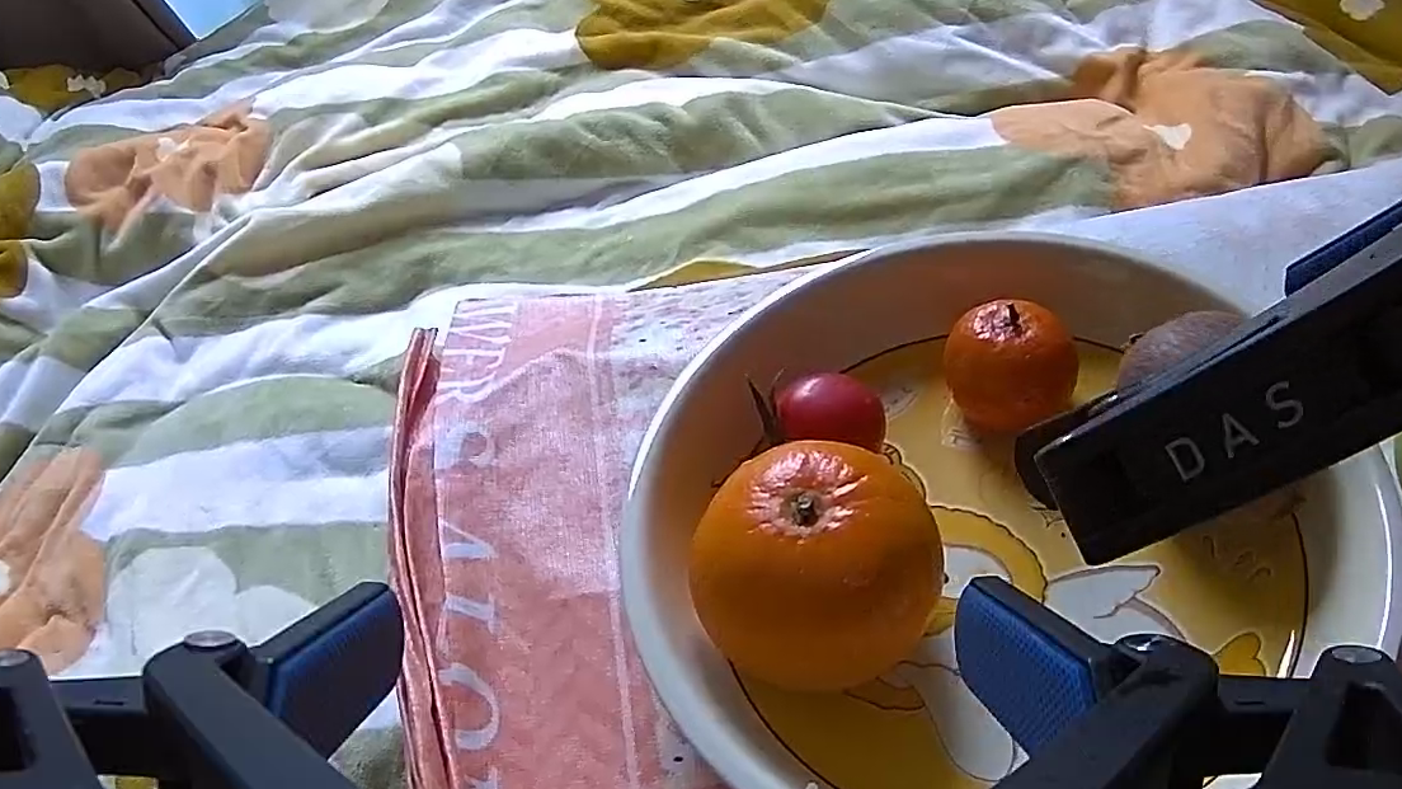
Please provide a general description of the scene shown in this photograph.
A round dish with a yellow cartoon design holds several pieces of produce, and it rests partly on a pink and white cloth. Beneath and behind it is a rumpled fabric with green and white stripes and orange flower shapes. Dark gripper jaws with blue pads are visible along the lower edge, and another dark device reaches in from the right.

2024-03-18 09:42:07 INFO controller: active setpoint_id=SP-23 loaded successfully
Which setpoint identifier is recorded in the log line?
The recorded setpoint identifier is SP-23.

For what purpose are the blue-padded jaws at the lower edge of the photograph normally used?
Gripping and picking up objects

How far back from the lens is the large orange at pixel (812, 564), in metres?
0.195 m, roughly.

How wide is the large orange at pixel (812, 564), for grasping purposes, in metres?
Somewhere near 0.056 m.

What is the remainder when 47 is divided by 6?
Five

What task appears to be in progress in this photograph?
Handling produce with robotic grippers

